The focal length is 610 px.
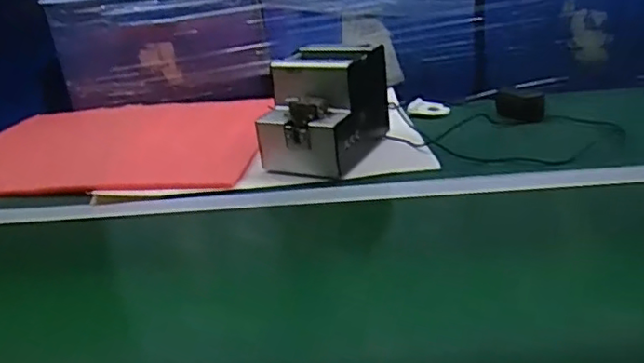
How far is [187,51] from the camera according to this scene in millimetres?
1176

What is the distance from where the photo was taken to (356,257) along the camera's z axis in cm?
151.4

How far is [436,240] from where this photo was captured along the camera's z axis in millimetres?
1486

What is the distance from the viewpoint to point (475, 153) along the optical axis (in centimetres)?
84.3

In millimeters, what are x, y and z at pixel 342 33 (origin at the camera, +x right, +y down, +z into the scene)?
(39, -285, 1170)

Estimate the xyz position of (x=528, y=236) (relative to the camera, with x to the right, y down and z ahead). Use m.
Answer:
(0.484, 0.130, 1.423)

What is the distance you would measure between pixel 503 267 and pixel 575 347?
233 millimetres

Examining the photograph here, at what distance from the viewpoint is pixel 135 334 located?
130.4 cm

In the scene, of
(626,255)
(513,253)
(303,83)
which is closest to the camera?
(303,83)

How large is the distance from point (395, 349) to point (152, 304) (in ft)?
1.991

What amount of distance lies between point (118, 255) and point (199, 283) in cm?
20.6

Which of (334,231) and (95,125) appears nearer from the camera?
(95,125)

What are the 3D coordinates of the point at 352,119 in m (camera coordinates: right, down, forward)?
(0.041, -0.084, 0.823)

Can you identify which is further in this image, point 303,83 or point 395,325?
point 395,325

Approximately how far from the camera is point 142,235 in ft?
4.132

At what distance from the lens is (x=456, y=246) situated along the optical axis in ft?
4.853

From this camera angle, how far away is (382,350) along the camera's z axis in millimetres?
1517

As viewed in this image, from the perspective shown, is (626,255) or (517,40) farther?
(626,255)

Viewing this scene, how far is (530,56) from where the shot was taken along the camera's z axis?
1.164m

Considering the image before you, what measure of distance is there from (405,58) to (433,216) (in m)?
0.458

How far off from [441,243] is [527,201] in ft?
0.737

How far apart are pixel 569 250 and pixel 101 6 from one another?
3.679 feet

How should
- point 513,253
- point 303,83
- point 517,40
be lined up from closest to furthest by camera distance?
point 303,83 < point 517,40 < point 513,253
